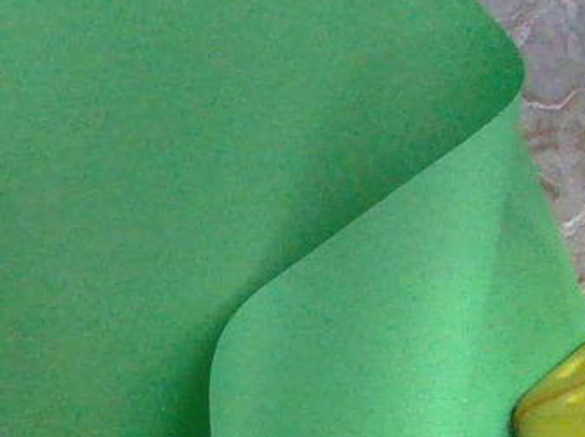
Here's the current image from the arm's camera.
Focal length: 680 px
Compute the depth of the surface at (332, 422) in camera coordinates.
Roughly 0.100 m.

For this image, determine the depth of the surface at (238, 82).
Roughly 0.096 m.

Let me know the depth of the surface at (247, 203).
Roughly 0.096 m.

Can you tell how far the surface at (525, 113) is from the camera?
Roughly 0.129 m.

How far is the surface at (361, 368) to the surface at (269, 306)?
Roughly 0.018 m.

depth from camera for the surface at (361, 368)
Roughly 0.102 m.

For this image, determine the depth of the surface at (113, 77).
Roughly 0.087 m.

